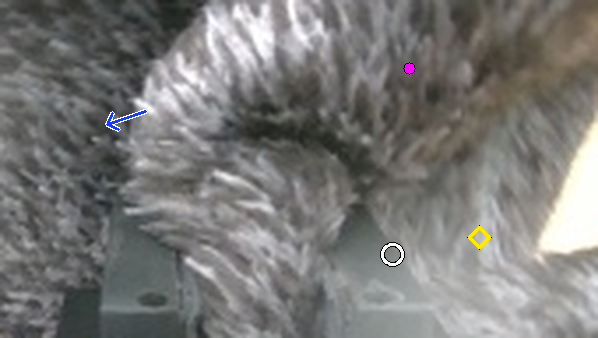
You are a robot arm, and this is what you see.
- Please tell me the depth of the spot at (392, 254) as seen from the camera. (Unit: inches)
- 3.4 inches
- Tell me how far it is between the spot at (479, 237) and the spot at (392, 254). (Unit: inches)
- 0.8 inches
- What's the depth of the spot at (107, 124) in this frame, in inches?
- 3.6 inches
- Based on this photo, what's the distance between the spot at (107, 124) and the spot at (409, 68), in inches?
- 1.4 inches
